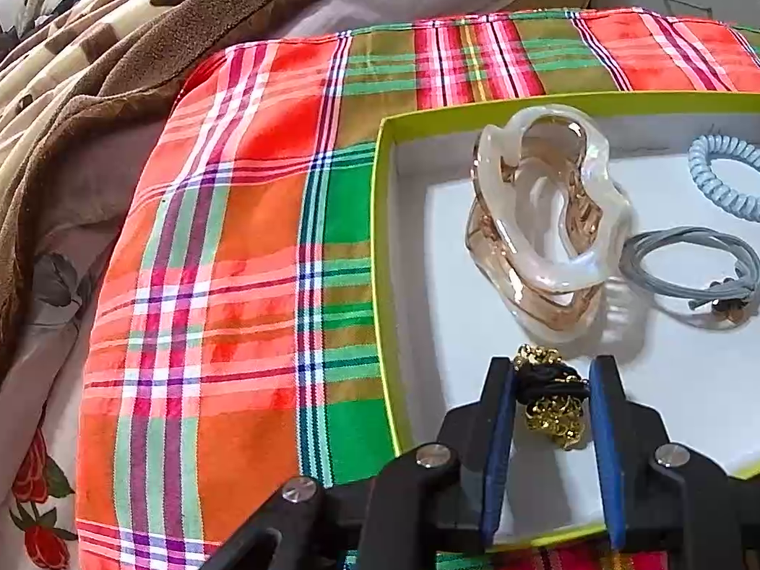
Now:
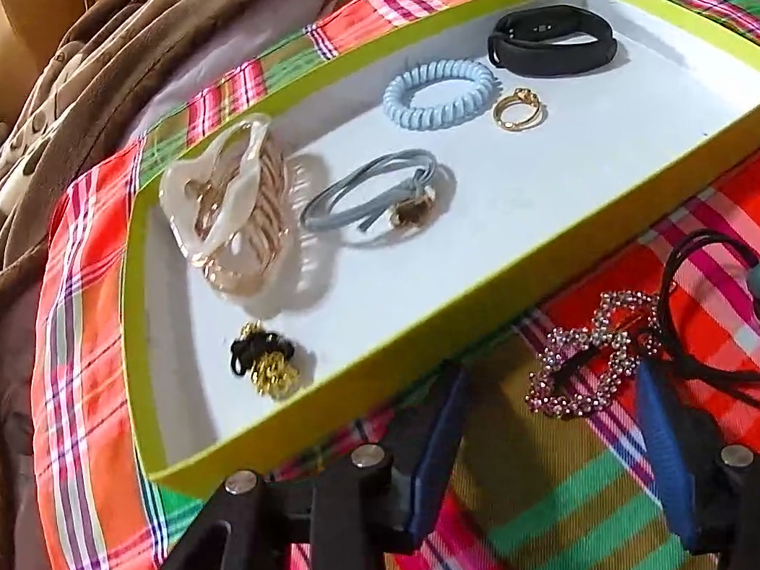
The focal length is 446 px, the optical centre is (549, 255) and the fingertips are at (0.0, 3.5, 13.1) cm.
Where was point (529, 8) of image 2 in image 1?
out of view
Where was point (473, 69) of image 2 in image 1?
out of view
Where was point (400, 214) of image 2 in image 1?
[724, 304]
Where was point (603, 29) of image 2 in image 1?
out of view
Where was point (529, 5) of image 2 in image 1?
out of view
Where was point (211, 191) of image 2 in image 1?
[511, 175]
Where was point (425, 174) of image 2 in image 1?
[754, 274]
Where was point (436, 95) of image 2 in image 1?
[741, 180]
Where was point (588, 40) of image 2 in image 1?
out of view
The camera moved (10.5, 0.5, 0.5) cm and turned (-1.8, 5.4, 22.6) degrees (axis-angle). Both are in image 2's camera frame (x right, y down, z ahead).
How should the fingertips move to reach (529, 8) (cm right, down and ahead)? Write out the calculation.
Match in image 1: out of view, so can't triangulate
Depth ~ 22.7 cm
Right of the camera ~ -1.1 cm
Down from the camera ~ -14.2 cm
From the fingertips = (right, down, depth) - fingertips = (-1.1, -14.2, 22.7) - (0.0, 3.5, 13.1) = (-1.1, -17.7, 9.6) cm
Would closing now pinch that exact spot? no
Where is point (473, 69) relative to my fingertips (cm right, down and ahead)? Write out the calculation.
Match in image 1: out of view, so can't triangulate
Depth ~ 20.7 cm
Right of the camera ~ -3.8 cm
Down from the camera ~ -9.3 cm
From the fingertips = (right, down, depth) - fingertips = (-3.8, -9.3, 20.7) - (0.0, 3.5, 13.1) = (-3.8, -12.8, 7.6) cm
Would closing now pinch that exact spot? no
